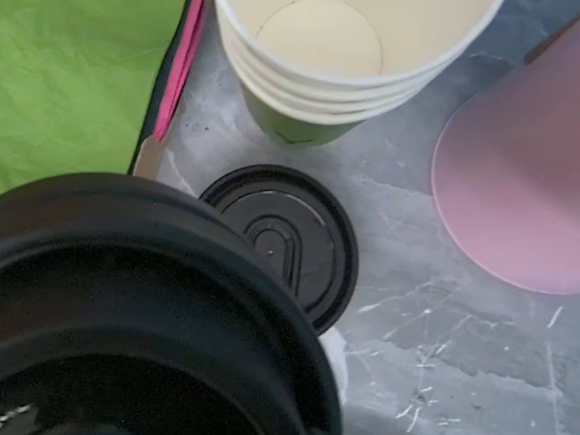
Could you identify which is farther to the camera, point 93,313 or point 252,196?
point 252,196

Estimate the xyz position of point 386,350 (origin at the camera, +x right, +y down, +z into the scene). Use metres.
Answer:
(0.044, 0.064, 0.325)

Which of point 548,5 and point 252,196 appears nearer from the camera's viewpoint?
point 252,196

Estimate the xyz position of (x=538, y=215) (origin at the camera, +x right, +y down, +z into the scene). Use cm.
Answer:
(8.9, -0.3, 25.3)

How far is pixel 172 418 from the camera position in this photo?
0.084 metres

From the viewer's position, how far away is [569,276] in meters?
0.285

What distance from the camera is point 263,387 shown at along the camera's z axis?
0.084m

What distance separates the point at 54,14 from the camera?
10.76 inches

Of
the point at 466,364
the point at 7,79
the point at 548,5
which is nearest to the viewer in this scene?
the point at 7,79

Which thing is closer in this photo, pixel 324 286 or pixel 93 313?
pixel 93 313

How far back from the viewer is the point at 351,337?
12.72 inches

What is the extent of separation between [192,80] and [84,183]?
0.250 meters

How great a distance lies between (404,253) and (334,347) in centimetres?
6.1

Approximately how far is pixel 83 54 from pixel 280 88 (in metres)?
0.132

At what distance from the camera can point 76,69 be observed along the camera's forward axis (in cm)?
27.2

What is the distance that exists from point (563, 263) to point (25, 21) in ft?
0.913

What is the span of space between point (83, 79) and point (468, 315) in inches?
9.23

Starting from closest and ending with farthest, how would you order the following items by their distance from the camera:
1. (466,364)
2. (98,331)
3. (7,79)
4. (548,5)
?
(98,331), (7,79), (466,364), (548,5)

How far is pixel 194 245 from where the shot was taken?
86 millimetres

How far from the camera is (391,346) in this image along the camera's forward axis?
32.5cm

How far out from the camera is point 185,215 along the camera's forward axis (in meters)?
0.089

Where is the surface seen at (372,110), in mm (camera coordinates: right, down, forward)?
(28, -39, 221)

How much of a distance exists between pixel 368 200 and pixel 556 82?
12.5 cm
